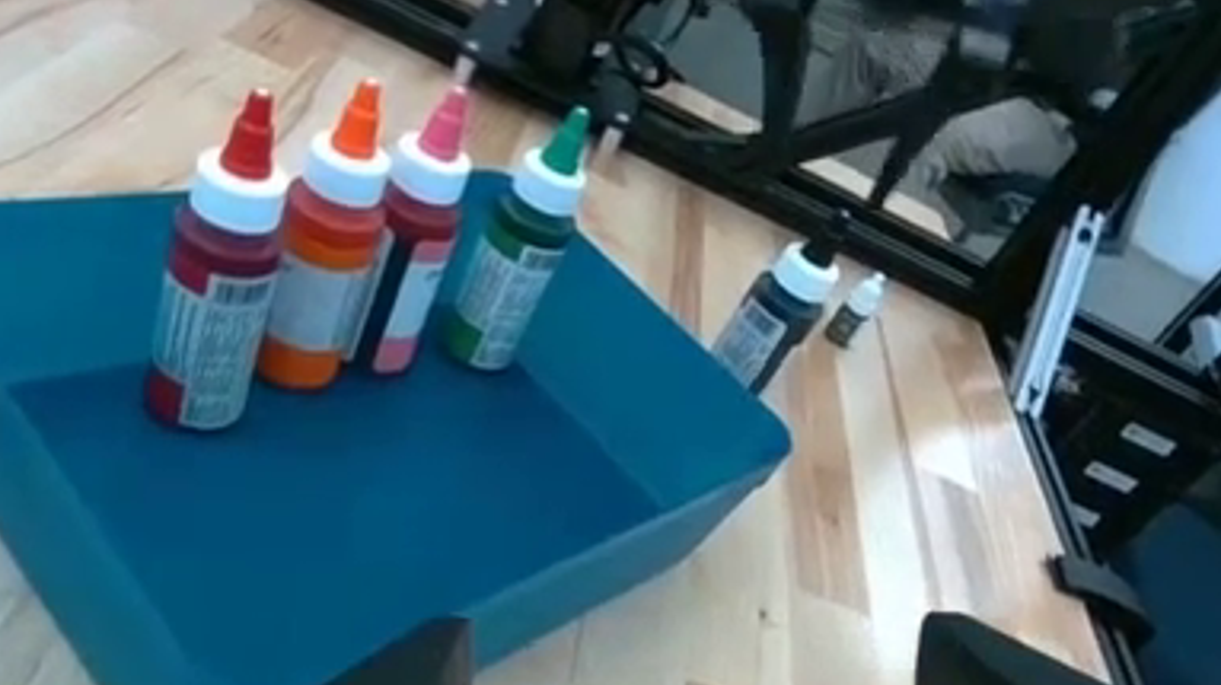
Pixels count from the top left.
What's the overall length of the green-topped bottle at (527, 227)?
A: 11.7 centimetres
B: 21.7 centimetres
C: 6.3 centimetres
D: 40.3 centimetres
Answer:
A
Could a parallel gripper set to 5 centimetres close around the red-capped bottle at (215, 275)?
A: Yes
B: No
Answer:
A
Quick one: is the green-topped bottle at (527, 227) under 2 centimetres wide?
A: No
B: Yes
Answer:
A
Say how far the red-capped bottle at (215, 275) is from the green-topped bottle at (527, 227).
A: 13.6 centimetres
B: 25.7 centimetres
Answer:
A
